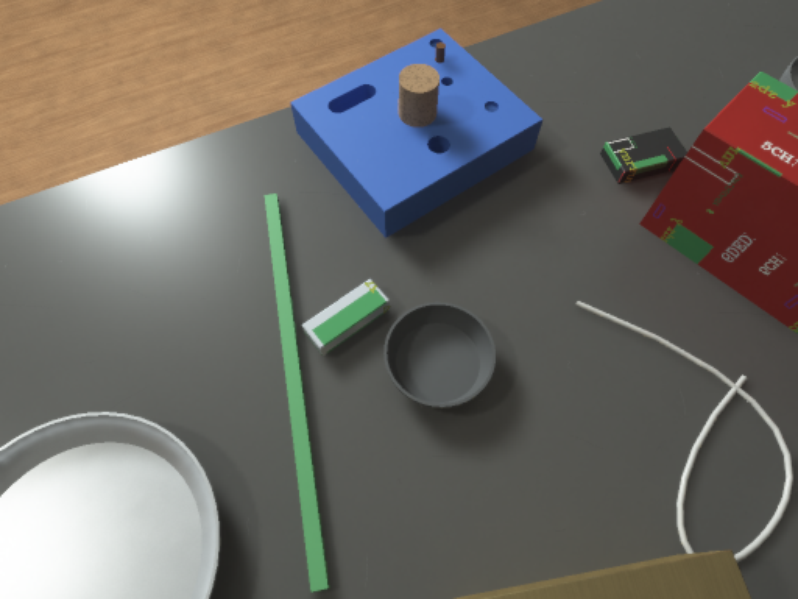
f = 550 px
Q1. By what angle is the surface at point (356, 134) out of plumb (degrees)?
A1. roughly 90°

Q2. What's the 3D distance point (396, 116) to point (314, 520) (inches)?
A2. roughly 10.5 inches

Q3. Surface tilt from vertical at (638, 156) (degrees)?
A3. roughly 90°

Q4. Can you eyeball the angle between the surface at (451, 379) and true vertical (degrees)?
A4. roughly 90°

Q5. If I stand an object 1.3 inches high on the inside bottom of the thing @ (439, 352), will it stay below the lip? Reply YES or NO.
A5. NO

